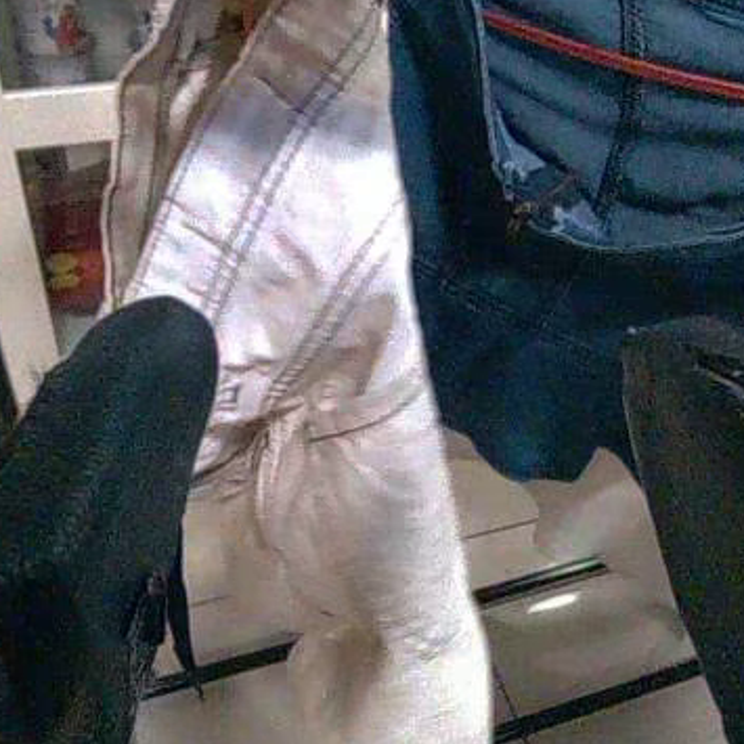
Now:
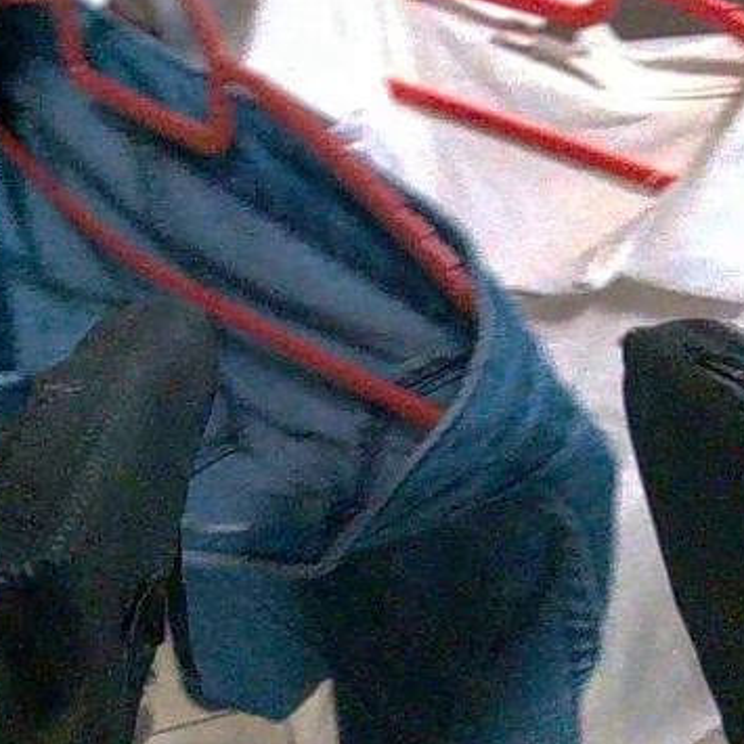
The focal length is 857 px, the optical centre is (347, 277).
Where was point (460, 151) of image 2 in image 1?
out of view
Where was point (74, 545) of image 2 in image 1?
on the gripper
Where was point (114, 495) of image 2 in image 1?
on the gripper
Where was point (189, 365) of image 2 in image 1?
on the gripper
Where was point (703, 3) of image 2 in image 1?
out of view
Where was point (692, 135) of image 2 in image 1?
out of view
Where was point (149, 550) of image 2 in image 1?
on the gripper
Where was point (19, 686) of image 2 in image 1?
on the gripper
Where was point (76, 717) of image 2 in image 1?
on the gripper
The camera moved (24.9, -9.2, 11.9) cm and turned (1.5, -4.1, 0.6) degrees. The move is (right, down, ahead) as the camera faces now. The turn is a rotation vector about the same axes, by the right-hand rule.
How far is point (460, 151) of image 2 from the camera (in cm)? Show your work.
Match in image 1: out of view, so can't triangulate
Depth by eye ≈ 33.1 cm
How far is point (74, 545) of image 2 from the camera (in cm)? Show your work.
Match in image 1: it moves with the camera, so can't triangulate
Depth by eye ≈ 6.2 cm
